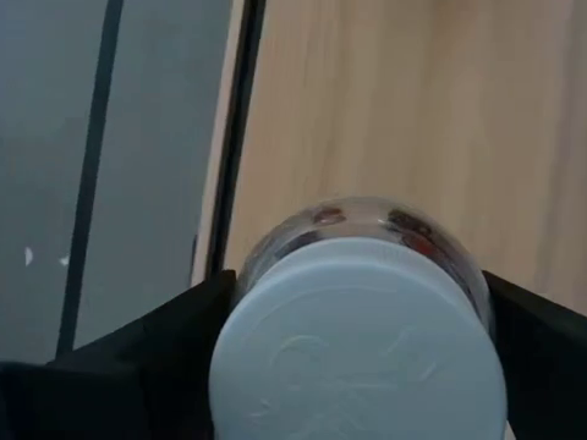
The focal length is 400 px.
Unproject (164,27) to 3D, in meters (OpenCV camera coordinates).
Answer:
(-0.421, -0.633, 1.331)

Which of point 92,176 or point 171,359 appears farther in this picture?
point 92,176

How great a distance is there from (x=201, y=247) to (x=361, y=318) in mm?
255

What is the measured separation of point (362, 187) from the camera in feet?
0.800

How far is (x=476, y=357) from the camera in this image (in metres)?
0.068

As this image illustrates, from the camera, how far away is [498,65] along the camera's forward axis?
0.728 ft

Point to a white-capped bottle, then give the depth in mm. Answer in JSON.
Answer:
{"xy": [355, 336], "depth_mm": 71}

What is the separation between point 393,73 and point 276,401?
8.66 inches

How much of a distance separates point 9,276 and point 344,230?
5.733ft

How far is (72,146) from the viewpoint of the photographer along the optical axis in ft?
4.674

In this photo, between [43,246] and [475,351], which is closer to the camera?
[475,351]

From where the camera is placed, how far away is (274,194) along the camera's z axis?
26.2cm

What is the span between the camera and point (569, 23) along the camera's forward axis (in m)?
0.248

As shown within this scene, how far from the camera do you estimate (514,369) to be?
3.17 inches

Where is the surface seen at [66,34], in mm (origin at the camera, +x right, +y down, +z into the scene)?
(-806, -661, 1467)

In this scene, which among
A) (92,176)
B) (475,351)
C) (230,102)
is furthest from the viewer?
(92,176)

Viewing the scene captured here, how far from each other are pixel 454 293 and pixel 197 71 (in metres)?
1.341

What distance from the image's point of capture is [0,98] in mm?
1552
